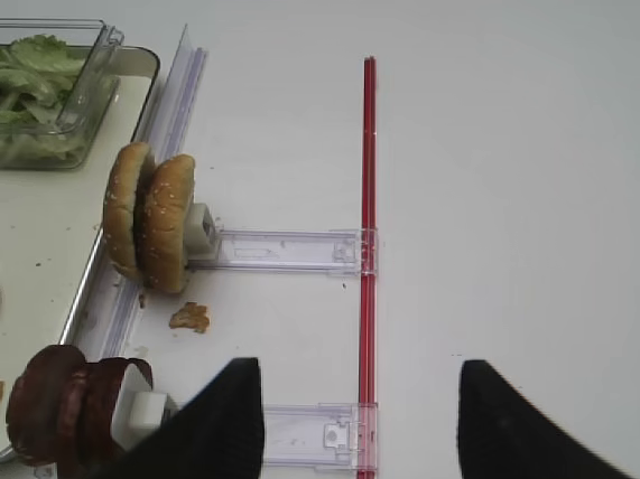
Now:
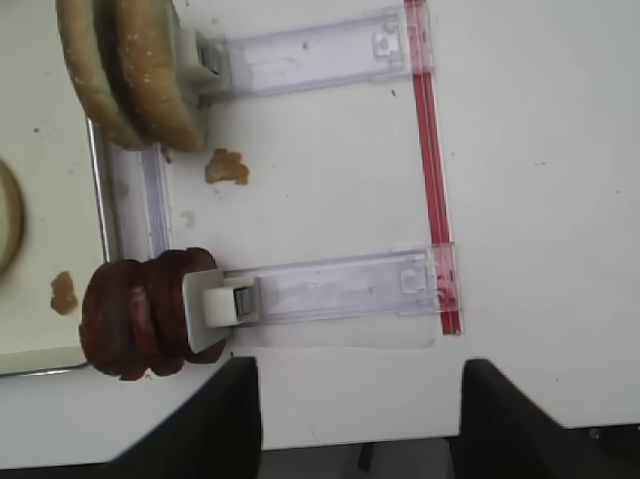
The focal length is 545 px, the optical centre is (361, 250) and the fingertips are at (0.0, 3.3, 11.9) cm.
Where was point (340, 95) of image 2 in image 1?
[301, 279]
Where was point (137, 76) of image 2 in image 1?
[156, 209]
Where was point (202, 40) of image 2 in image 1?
[208, 218]
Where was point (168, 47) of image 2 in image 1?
[186, 200]
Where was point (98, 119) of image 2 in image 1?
[111, 229]
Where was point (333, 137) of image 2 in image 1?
[289, 308]
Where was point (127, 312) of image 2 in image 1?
[62, 389]
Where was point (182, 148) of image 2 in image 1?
[162, 284]
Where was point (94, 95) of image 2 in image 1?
[119, 210]
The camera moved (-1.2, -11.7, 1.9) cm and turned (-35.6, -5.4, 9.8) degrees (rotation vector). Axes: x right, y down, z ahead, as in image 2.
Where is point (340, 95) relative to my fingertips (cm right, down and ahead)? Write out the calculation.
Match in image 1: (301, 279)
Lens distortion: small
Without the rotation = (301, 279) rotated by (35.6, 5.4, -9.8) degrees = (322, -87)
Shift in y = -87 − 95 = -182 px
Pixels from centre = -87 − 250 = -337 px
Depth = (focal length × move down − pixels from centre × move ahead) ÷ shift = (545 × (-11.7) − (-337) × 1.9) ÷ (-182) = (-6376.5 − (-640.3)) ÷ (-182) = -5736.2 ÷ (-182) = 31.5 cm
Right of the camera = (x − centre x) × depth ÷ focal length = (340 − 361) × 31.5 ÷ 545 = -1.2 cm
Down from the camera = (y − centre y) × depth ÷ focal length = (95 − 250) × 31.5 ÷ 545 = -9.0 cm
Offset = (right, down, depth) − fingertips = (-1.2, -9.0, 31.5) − (0.0, 3.3, 11.9) = (-1.2, -12.3, 19.6) cm
Is that point where the fingertips would close? no
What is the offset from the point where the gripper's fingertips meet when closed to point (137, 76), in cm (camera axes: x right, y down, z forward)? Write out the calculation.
Match in image 1: (156, 209)
Lens distortion: small
Without the rotation = (156, 209) rotated by (35.6, 5.4, -9.8) degrees = (130, -147)
Shift in y = -147 − 76 = -223 px
Pixels from centre = -147 − 250 = -397 px
Depth = (focal length × move down − pixels from centre × move ahead) ÷ shift = (545 × (-11.7) − (-397) × 1.9) ÷ (-223) = (-6376.5 − (-754.3)) ÷ (-223) = -5622.2 ÷ (-223) = 25.2 cm
Right of the camera = (x − centre x) × depth ÷ focal length = (137 − 361) × 25.2 ÷ 545 = -10.4 cm
Down from the camera = (y − centre y) × depth ÷ focal length = (76 − 250) × 25.2 ÷ 545 = -8.0 cm
Offset = (right, down, depth) − fingertips = (-10.4, -8.0, 25.2) − (0.0, 3.3, 11.9) = (-10.4, -11.3, 13.3) cm
Is that point where the fingertips would close? no
